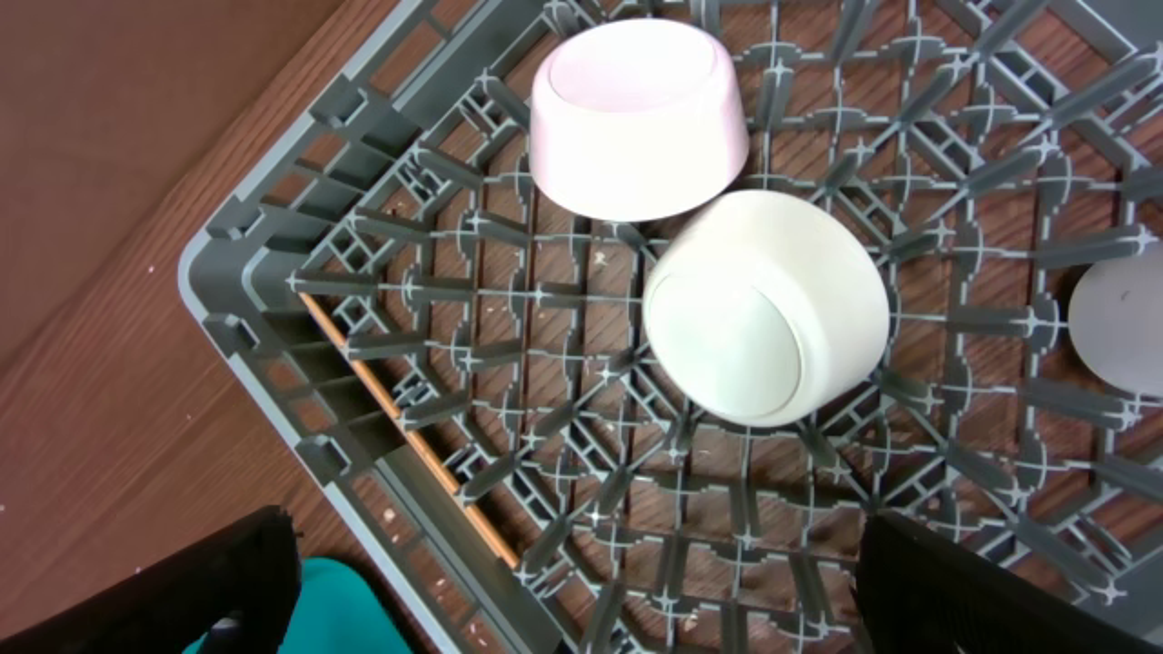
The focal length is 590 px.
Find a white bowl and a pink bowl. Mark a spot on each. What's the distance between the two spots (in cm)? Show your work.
White bowl: at (765, 298), depth ≈ 24.8 cm
Pink bowl: at (640, 124), depth ≈ 26.4 cm
Gap in the image plane ≈ 9.4 cm
Depth gap = 26.4 − 24.8 = 1.6 cm
Straight-line distance = √(gap in the image plane² + depth gap²) = √(9.4² + 1.6²) = 9.5 cm
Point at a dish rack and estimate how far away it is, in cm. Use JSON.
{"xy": [595, 520], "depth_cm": 38.5}
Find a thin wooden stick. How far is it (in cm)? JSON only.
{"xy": [482, 525], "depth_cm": 38.6}
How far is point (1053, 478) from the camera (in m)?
0.33
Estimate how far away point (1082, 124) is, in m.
0.32
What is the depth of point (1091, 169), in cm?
32.2
